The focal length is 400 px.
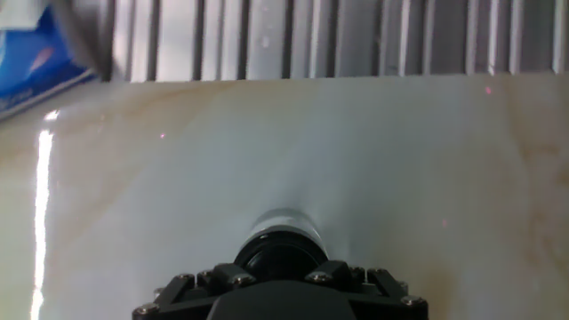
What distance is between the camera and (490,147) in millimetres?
357

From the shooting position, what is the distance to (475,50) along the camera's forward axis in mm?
359

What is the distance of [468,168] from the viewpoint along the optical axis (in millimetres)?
357

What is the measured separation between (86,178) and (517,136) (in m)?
0.383

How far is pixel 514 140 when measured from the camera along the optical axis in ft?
1.171

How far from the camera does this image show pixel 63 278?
0.356 m

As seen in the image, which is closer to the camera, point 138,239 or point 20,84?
point 20,84

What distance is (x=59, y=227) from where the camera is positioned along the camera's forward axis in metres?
0.357

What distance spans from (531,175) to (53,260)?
1.405 feet

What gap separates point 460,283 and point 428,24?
231 mm

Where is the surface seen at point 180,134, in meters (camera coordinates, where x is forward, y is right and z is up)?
(0.357, -0.095, 0.020)

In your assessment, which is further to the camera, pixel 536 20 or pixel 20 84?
pixel 536 20

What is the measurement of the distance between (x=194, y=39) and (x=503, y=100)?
0.280 metres

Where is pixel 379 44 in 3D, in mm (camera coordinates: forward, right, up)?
(360, 82, 101)

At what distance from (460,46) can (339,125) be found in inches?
5.06

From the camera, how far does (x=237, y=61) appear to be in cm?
35.9

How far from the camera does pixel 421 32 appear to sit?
1.180 feet

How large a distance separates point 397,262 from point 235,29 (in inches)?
9.94

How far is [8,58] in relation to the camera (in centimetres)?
31.2

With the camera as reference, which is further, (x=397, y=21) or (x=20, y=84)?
(x=397, y=21)

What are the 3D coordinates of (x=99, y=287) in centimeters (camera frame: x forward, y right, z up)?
(35.6, -16.6, -11.6)
